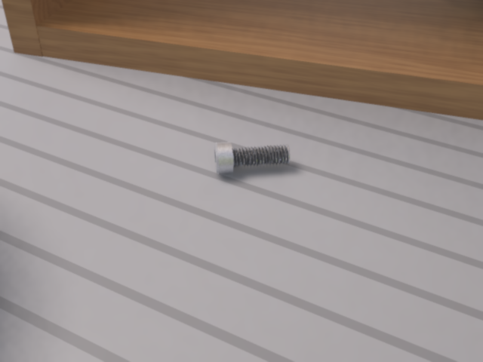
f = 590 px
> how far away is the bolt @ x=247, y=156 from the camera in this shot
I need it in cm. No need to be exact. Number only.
23
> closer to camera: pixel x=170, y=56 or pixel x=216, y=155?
pixel x=216, y=155
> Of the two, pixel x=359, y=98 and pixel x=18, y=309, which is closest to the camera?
pixel x=18, y=309
